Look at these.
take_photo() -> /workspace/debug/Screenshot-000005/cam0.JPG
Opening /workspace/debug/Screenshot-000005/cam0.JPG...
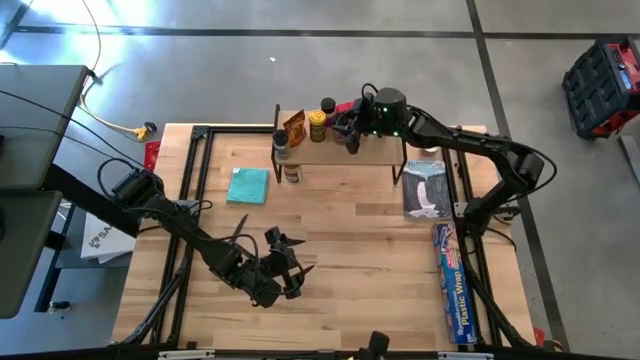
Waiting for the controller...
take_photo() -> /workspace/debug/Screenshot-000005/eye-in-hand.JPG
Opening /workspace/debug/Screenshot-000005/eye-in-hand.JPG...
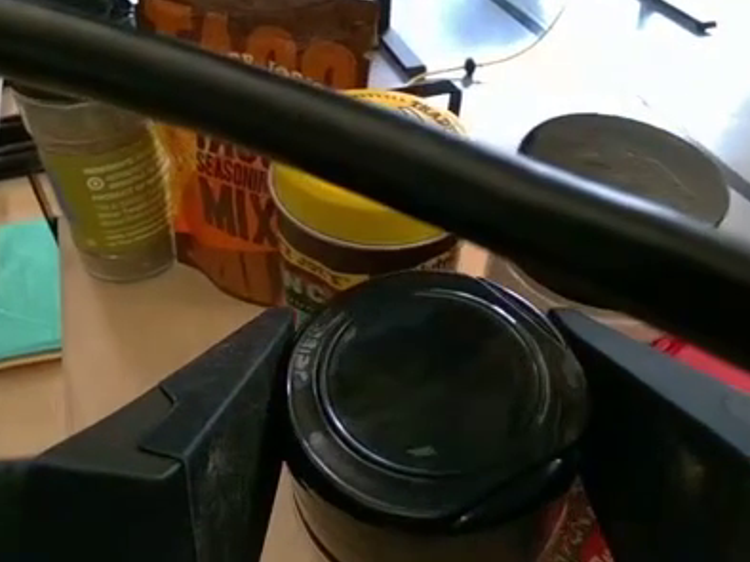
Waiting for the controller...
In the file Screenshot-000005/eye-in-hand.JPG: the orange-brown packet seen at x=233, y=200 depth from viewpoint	211 millimetres
